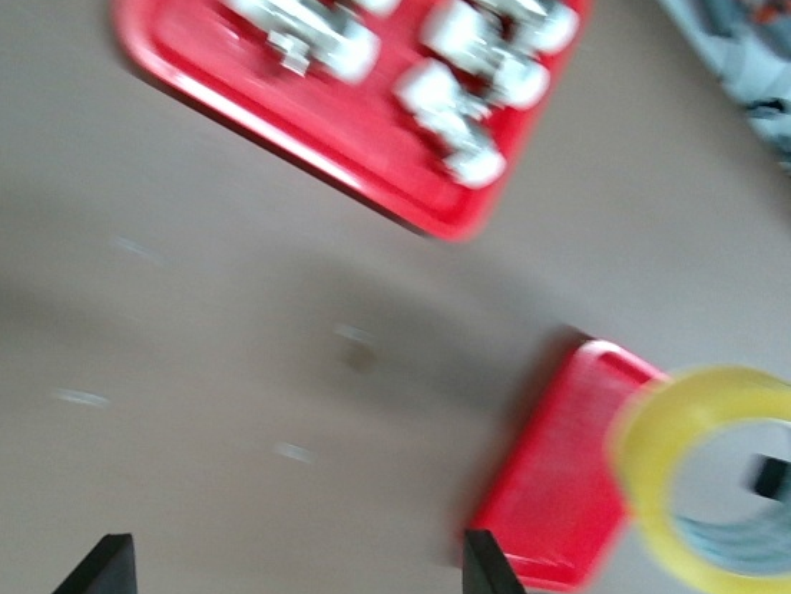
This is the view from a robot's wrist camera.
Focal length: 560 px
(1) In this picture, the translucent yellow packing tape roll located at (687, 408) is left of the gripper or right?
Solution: right
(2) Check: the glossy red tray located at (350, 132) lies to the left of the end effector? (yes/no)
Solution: no
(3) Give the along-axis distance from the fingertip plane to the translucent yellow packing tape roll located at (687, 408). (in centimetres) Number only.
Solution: 18.7
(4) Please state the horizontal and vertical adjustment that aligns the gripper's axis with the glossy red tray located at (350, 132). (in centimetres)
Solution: 2.1 to the right, then 20.2 up
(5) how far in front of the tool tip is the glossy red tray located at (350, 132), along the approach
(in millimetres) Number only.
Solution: 320
